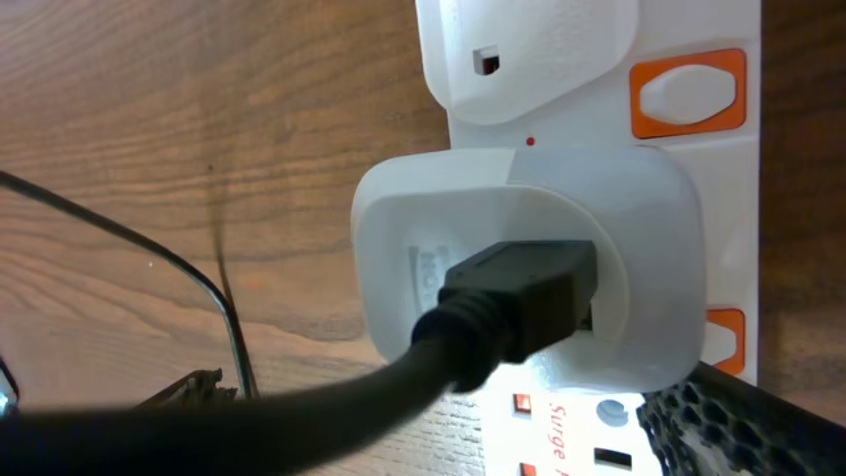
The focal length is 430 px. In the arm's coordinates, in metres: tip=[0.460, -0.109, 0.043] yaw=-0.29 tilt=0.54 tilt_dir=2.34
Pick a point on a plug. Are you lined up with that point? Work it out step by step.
Plug: at (516, 295)
Going straight down, the gripper lands at: (494, 316)
Gap right in the picture ≈ 0.031 m
Gap up in the picture ≈ 0.037 m
Picture right, in the arm's axes = (cos(yaw), sin(yaw)) = (cos(-0.29), sin(-0.29)) = (0.958, -0.286)
Picture up, in the arm's axes = (-sin(yaw), cos(yaw)) = (0.286, 0.958)
Move = gap right · picture right + gap up · picture up = 0.031 · (0.958, -0.286) + 0.037 · (0.286, 0.958) = (0.040, 0.027) m
New position = tip + move = (0.460, -0.109) + (0.040, 0.027) = (0.500, -0.082) m
Distance to move = √(0.040² + 0.027²) = 0.048 m
Lined up (within 0.02 m)? 0.048 ≥ 0.02, so no
